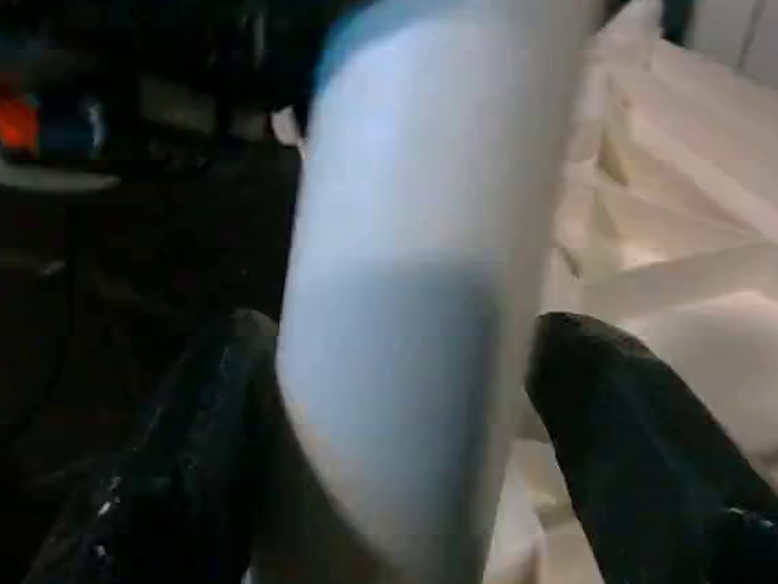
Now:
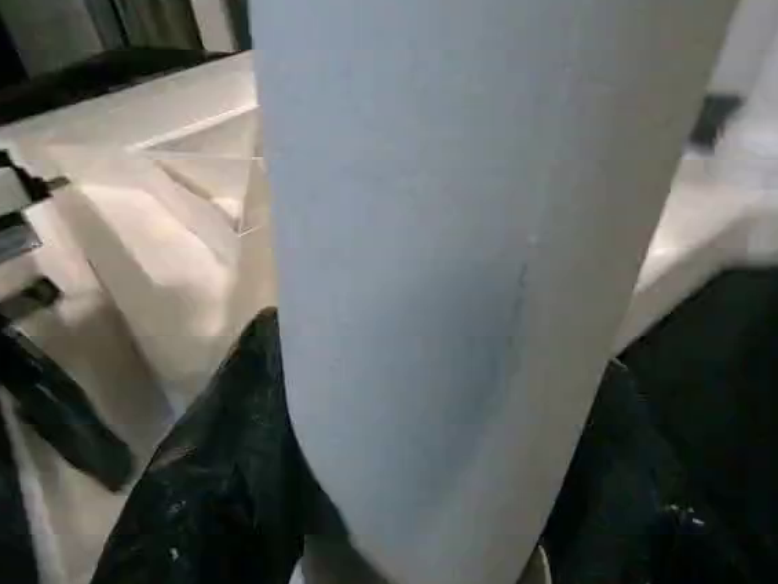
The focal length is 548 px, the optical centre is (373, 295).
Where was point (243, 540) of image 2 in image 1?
on the gripper
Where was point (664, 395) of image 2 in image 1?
out of view
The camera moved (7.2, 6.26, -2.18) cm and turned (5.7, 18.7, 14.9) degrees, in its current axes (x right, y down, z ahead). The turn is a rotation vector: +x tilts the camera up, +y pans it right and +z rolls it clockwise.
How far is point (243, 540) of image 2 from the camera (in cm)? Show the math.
Match in image 1: it moves with the camera, so can't triangulate
Estimated depth: about 6.1 cm
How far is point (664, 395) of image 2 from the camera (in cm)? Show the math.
Match in image 1: out of view, so can't triangulate
Estimated depth: about 20.0 cm
